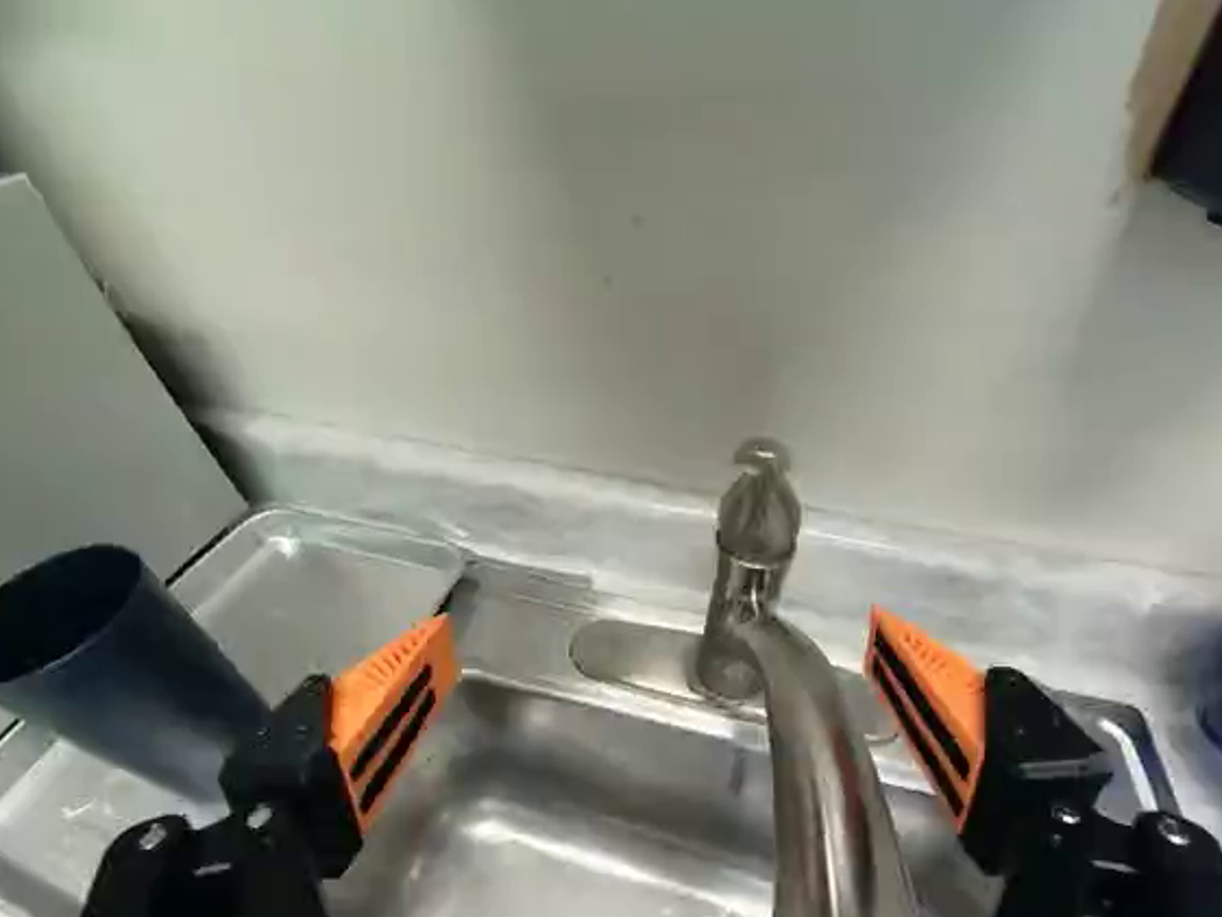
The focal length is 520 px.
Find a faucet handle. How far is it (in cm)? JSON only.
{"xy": [759, 508], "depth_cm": 28.0}
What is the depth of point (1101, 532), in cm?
37.3
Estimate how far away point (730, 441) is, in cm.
39.8
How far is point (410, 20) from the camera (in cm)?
26.8
